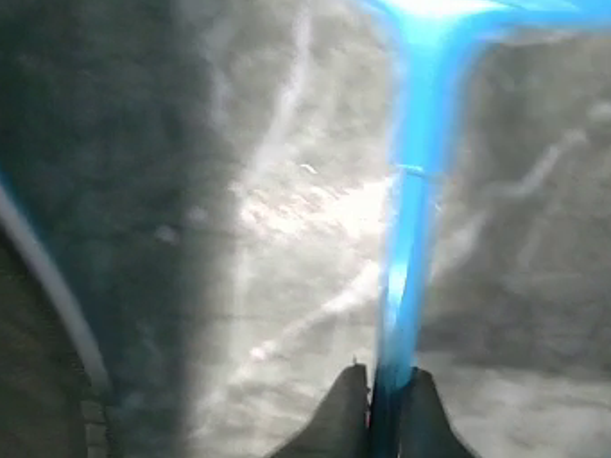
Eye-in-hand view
How far apart, point to point, are the surface at (103,430) and the surface at (9,20)?
Answer:
106 mm
What is the distance between the camera and the surface at (9,20)?
Answer:
162 mm
I'd like the distance from the camera to the surface at (103,430).
Answer:
199 mm
i need the depth for the surface at (405,34)
Answer:
130 mm
What's the distance between the surface at (190,258) and the surface at (405,34)?
Answer:
73 mm
What is the true 3D distance from the surface at (153,267) to the surface at (165,356)?
Answer:
26 mm
